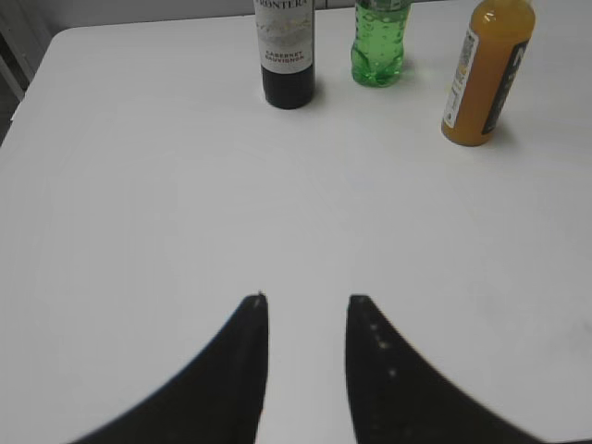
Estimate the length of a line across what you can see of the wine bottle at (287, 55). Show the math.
Actual size ≈ 6.0 cm
Edge pixels: (260, 55), (314, 55)
Apparent size = 314 - 260 = 54 px
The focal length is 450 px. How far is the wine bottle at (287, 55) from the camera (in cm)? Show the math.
Distance from the camera = focal length × actual size / apparent size = 450 × 6.0 / 54 = 50.0 cm
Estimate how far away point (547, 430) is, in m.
0.306
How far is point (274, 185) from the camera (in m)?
0.465
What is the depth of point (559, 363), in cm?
33.4
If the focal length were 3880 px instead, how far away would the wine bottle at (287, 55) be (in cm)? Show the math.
Distance from the camera = focal length × actual size / apparent size = 3880 × 6.0 / 54 = 431.1 cm
